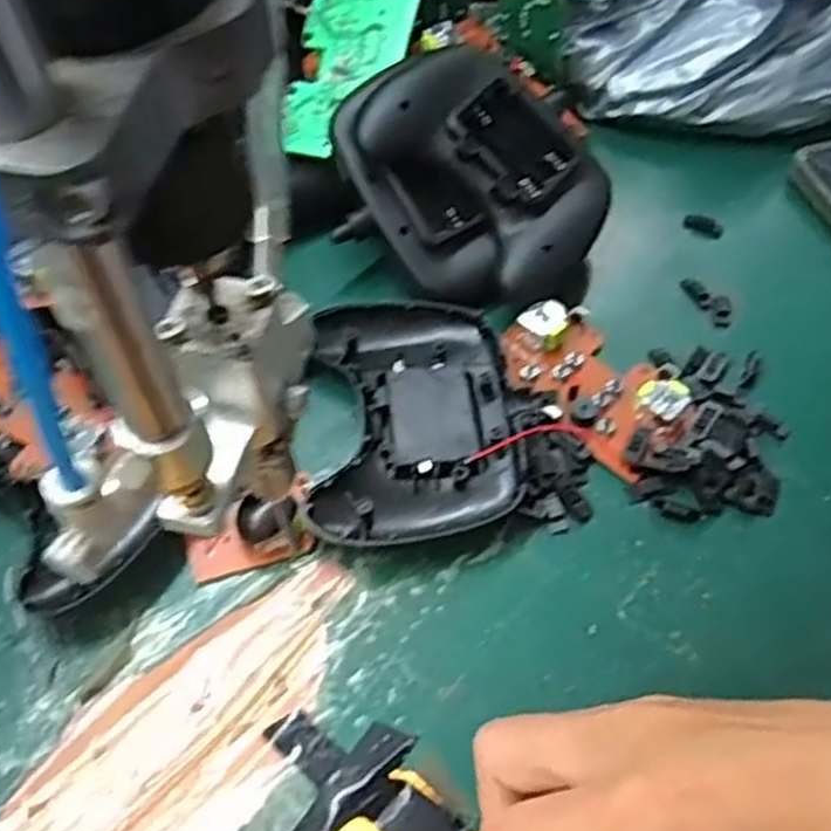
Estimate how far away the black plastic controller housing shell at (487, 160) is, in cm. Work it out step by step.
Edges: (396, 63), (561, 296)
Real span ≈ 13.4 cm
Span in pixels = sqrt((561 - 396)^2 + (296 - 63)^2) = 286 px
Focal length ≈ 910 px
Depth = focal length * real span / span in pixels = 910 * 13.4 / 286 = 42.6 cm
